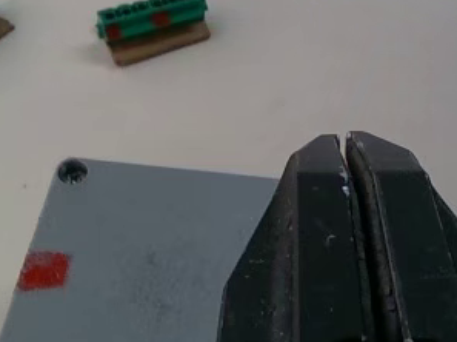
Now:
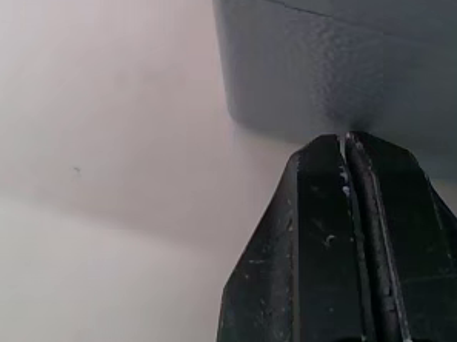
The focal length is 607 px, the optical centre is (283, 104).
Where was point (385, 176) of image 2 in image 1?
on the gripper
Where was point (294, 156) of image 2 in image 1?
on the gripper
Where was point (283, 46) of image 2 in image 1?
out of view
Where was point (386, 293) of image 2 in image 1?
on the gripper
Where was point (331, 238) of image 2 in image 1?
on the gripper
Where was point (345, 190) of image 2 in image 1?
on the gripper
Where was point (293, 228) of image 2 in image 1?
on the gripper
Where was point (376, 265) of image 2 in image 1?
on the gripper
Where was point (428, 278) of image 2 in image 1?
on the gripper
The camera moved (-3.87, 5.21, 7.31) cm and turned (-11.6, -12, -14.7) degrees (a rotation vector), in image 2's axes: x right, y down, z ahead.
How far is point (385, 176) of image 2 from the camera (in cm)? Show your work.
Same point in image 1: it moves with the camera, so can't triangulate
Estimated depth ≈ 7.8 cm
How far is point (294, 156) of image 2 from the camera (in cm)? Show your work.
Same point in image 1: it moves with the camera, so can't triangulate
Estimated depth ≈ 8.8 cm
